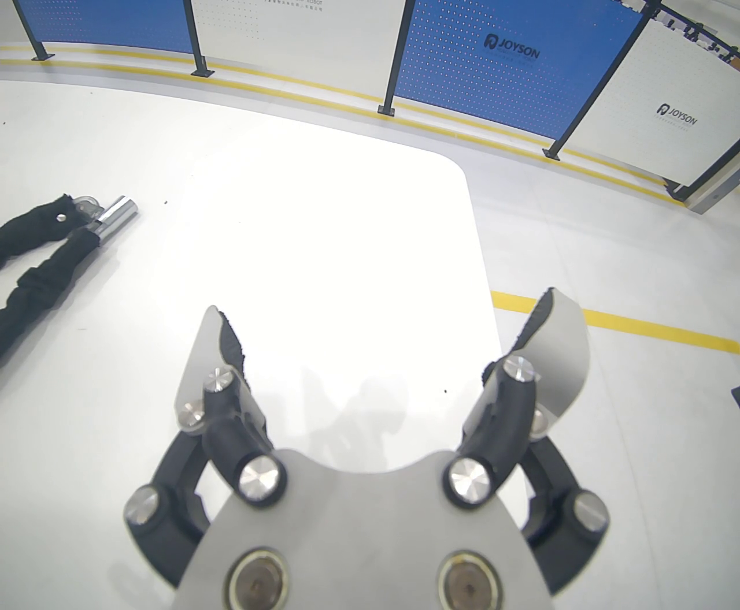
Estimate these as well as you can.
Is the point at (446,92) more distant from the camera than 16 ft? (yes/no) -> no
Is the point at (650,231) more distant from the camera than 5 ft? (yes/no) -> yes
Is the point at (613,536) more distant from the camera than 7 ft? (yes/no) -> no
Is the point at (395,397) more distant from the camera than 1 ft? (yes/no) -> no
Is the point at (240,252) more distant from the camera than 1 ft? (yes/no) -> no
